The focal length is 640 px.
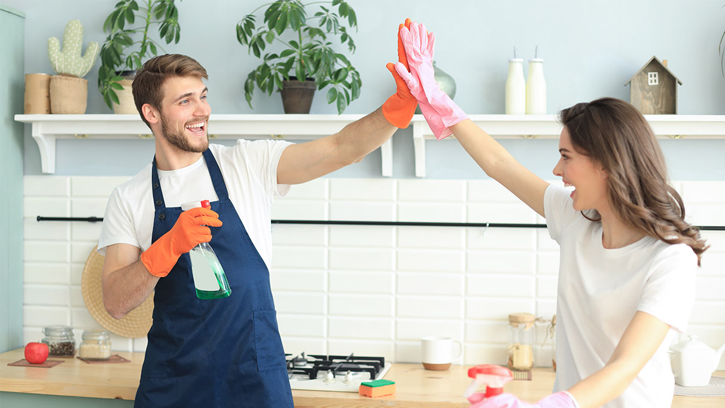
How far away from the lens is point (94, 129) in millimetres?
2520

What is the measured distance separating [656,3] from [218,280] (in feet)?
6.23

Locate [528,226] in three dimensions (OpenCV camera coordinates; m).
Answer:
(0.63, 0.08, 2.43)

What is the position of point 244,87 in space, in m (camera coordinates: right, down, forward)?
(-0.46, -0.46, 2.51)

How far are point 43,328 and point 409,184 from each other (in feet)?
5.11

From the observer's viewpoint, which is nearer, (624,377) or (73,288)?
(624,377)

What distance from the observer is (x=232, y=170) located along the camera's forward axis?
176 centimetres

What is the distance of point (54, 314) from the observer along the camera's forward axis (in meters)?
2.68

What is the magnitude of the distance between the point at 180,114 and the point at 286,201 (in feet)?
2.95

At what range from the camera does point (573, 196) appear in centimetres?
129

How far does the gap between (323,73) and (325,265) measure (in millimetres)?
753

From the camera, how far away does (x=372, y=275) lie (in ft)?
8.30

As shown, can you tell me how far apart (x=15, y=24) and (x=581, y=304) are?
249 cm

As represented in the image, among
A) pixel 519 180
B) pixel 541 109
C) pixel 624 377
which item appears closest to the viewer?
pixel 624 377

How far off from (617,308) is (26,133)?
2474 millimetres

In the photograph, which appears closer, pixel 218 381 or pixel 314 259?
pixel 218 381

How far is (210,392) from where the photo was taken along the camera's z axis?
167cm

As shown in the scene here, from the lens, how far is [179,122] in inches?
67.1

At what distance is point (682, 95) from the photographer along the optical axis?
7.82 ft

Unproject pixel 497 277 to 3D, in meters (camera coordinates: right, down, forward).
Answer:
(0.52, 0.28, 2.47)

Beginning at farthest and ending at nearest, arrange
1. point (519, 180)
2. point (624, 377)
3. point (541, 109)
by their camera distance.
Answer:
1. point (541, 109)
2. point (519, 180)
3. point (624, 377)

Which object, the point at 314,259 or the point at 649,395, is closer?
the point at 649,395

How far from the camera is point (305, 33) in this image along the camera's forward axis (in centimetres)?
251
